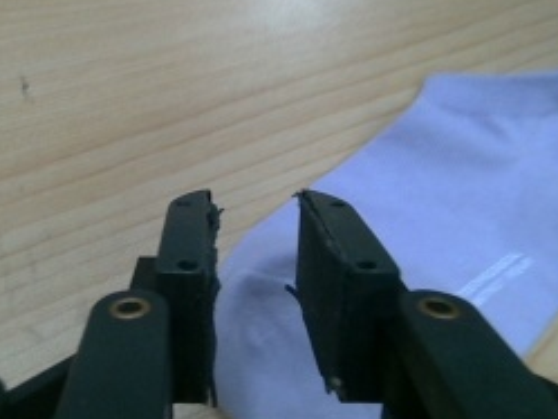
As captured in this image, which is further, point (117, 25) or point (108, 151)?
point (117, 25)

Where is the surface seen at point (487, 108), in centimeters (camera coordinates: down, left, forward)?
(-3.9, -7.9, 20.0)

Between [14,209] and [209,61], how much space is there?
0.328 ft

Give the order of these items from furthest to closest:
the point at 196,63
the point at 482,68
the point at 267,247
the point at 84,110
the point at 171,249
the point at 482,68 → the point at 196,63 → the point at 84,110 → the point at 267,247 → the point at 171,249

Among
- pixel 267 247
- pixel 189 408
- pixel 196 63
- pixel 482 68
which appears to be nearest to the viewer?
pixel 189 408

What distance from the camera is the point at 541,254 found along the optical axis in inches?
6.85

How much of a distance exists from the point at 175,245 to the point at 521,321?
4.84 inches

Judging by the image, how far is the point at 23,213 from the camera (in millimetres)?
157

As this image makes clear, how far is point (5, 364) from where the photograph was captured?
0.132 metres

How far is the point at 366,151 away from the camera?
18.6 centimetres

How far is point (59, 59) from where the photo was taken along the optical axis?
19.4cm

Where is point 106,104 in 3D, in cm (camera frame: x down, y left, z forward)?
(-4.2, 6.9, 18.5)

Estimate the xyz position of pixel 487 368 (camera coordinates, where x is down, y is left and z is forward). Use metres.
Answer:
(0.019, -0.024, 0.062)

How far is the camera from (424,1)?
0.799 feet

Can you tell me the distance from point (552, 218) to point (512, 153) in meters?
0.028

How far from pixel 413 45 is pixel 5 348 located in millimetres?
202

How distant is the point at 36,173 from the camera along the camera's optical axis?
0.542ft

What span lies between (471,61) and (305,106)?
0.265 feet

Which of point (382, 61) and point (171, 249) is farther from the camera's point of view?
point (382, 61)

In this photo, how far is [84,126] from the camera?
178mm

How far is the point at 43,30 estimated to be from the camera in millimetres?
201

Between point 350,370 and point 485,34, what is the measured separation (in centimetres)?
20.7
